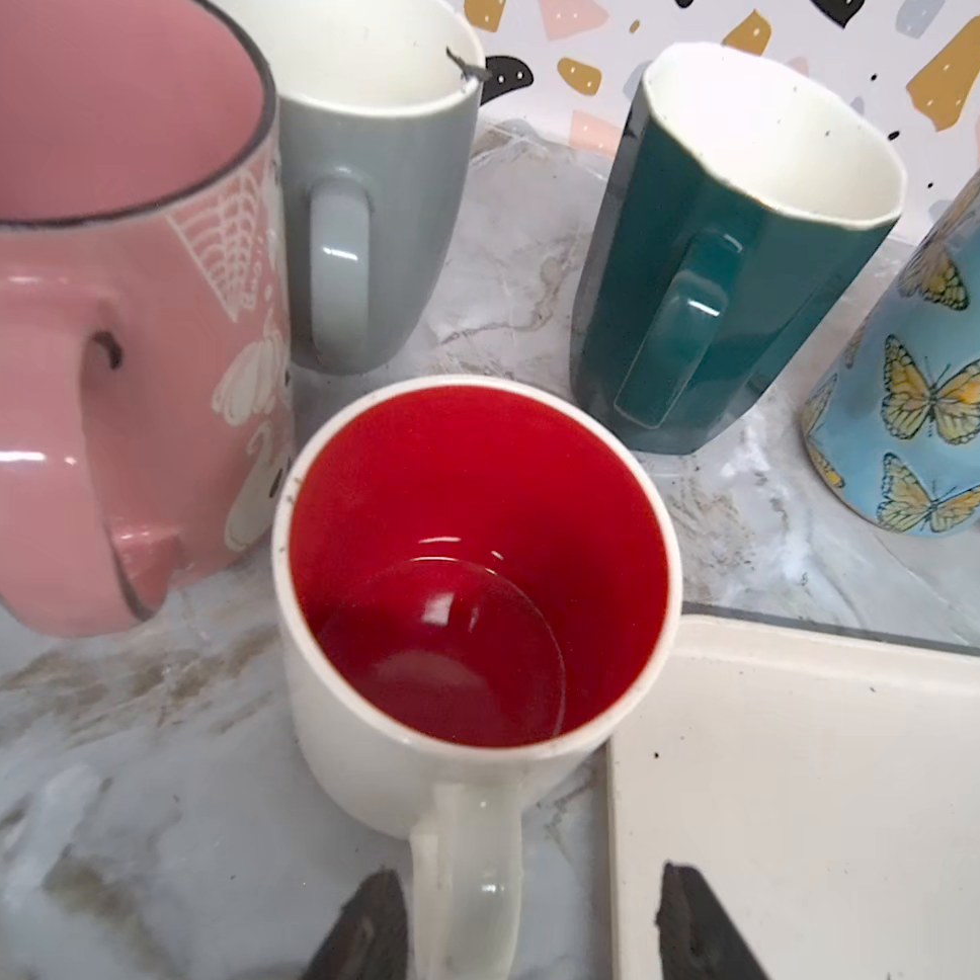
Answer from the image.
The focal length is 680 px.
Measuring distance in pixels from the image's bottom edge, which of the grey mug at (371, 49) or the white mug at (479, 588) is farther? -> the grey mug
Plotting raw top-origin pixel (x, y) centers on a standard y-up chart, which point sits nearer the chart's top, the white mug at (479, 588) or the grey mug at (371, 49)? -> the white mug
